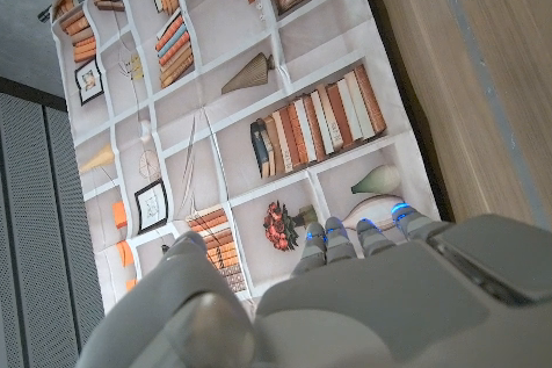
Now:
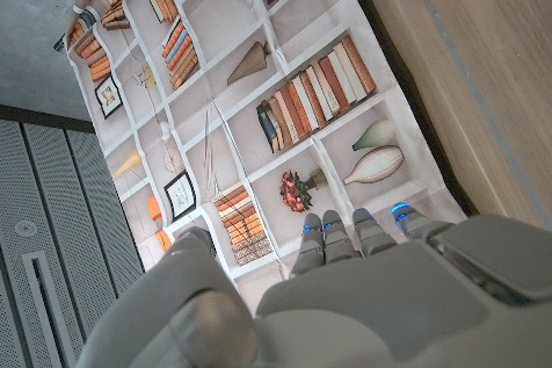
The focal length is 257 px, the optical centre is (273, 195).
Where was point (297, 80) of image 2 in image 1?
[299, 103]
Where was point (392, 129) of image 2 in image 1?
[398, 177]
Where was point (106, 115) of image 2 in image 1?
[83, 101]
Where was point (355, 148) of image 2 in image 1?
[354, 190]
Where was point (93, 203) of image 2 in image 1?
[62, 191]
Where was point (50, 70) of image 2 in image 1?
[34, 40]
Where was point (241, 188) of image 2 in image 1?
[221, 211]
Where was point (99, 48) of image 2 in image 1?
[87, 26]
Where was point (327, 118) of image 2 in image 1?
[327, 152]
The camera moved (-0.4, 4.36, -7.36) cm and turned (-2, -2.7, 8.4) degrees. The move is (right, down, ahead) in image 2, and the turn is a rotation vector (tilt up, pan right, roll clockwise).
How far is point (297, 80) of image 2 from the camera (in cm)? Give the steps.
Same point in image 1: (299, 103)
Lens distortion: small, but non-square pixels can throw off triangulation
Estimated depth ≈ 59.2 cm
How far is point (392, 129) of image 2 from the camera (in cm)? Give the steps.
Same point in image 1: (398, 177)
Lens distortion: small, but non-square pixels can throw off triangulation
Estimated depth ≈ 51.2 cm
